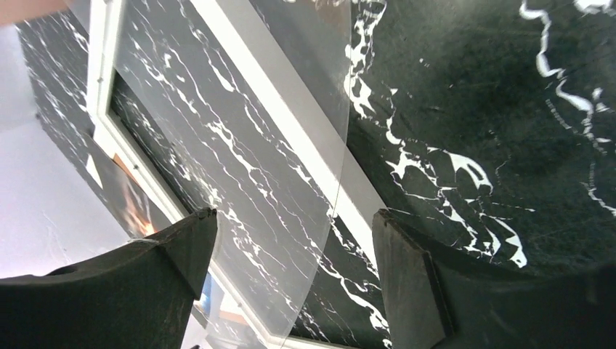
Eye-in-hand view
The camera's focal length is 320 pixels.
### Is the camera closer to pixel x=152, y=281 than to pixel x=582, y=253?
yes

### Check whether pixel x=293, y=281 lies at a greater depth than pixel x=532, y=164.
yes

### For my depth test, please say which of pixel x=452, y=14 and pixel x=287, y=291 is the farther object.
pixel x=287, y=291

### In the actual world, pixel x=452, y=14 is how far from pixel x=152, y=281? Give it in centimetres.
15.4 centimetres

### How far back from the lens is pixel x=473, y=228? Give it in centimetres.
18.5 centimetres

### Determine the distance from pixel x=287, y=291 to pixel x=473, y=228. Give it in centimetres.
26.7 centimetres

